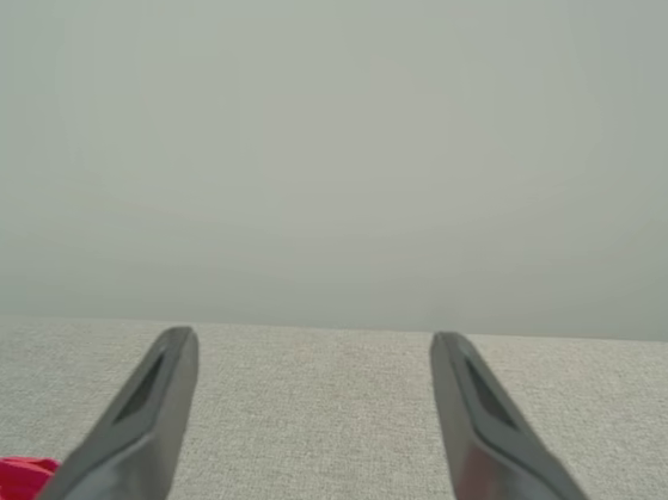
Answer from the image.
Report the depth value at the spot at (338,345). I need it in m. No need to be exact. 0.47 meters
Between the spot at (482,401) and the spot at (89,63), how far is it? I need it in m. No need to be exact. 0.70 meters
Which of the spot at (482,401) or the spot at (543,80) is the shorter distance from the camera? The spot at (482,401)
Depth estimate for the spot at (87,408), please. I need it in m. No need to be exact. 0.37 meters
